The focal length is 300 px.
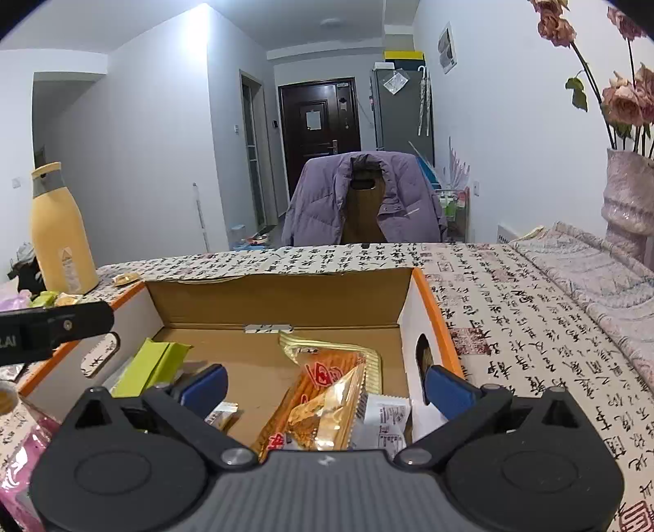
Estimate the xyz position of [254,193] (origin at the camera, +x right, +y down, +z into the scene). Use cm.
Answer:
(-88.8, -122.3, 342.9)

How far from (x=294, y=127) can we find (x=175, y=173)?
239.8 cm

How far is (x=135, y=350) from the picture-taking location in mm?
305

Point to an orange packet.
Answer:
(323, 405)

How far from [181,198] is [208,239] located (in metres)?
0.495

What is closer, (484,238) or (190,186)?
(484,238)

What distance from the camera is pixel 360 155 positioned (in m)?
1.011

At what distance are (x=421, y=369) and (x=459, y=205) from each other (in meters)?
1.846

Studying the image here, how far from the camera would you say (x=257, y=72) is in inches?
125.03

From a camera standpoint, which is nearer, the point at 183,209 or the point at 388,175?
the point at 388,175

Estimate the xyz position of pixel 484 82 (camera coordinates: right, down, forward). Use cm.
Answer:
(81.2, -111.0, 113.4)

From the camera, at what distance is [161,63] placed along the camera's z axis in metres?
1.950

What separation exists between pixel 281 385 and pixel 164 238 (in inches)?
120.68

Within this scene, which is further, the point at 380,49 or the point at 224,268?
the point at 380,49

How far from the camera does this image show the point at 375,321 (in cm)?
32.4

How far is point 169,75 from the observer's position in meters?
2.021

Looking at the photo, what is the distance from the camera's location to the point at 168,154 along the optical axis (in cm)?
238.4

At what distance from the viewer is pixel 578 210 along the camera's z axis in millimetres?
658
